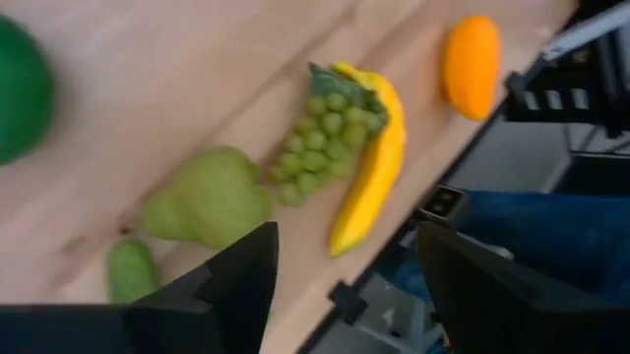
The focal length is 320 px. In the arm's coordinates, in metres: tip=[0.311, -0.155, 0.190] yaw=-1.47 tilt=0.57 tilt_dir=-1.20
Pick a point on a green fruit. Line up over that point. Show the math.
Green fruit: pixel (132, 269)
Going straight down, the gripper lands at: (232, 174)
Error right in the picture ≈ -0.067 m
Error up in the picture ≈ -0.068 m
Picture right, in the arm's axes = (cos(yaw), sin(yaw)) = (cos(-1.47), sin(-1.47)) = (0.101, -0.995)
Picture up, in the arm's axes = (-sin(yaw), cos(yaw)) = (0.995, 0.101)
Move = error right × picture right + error up × picture up = -0.067 × (0.101, -0.995) + (-0.068) × (0.995, 0.101) = (-0.074, 0.060) m
New position = tip + move = (0.311, -0.155) + (-0.074, 0.060) = (0.237, -0.095) m
Distance to move = √((-0.074)² + 0.060²) = 0.095 m
Lined up before the move (within 0.02 m)? 0.095 ≥ 0.02, so no
